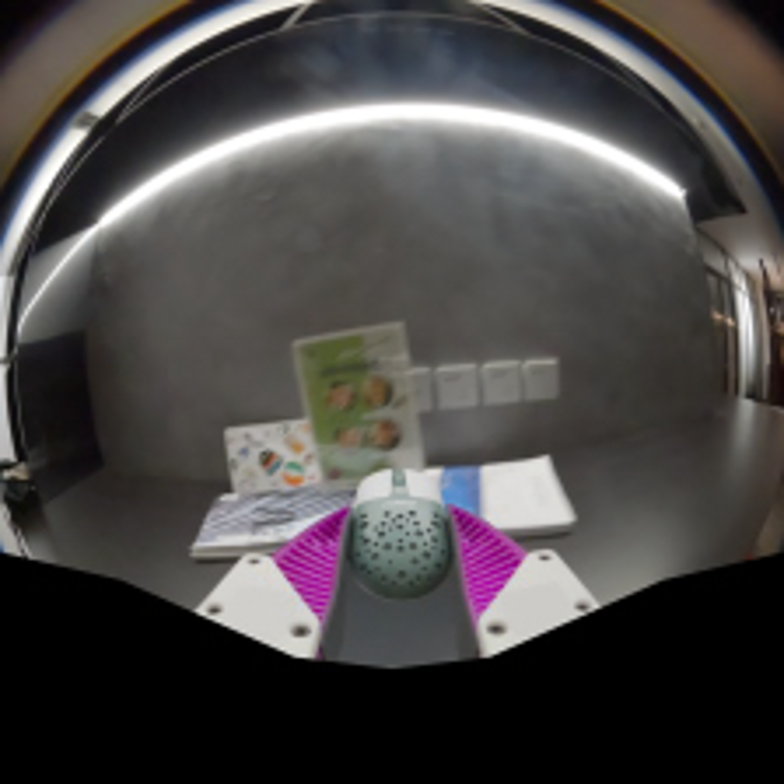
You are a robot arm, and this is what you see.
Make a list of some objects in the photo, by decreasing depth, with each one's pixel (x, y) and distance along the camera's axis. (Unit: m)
white wall socket: [502, 383]; 0.641 m
white wall socket: [540, 379]; 0.640 m
white wall socket: [456, 383]; 0.640 m
white wall socket: [418, 376]; 0.638 m
white patterned card: [264, 456]; 0.620 m
green paper brochure: [355, 383]; 0.568 m
blue and white booklet: [516, 498]; 0.464 m

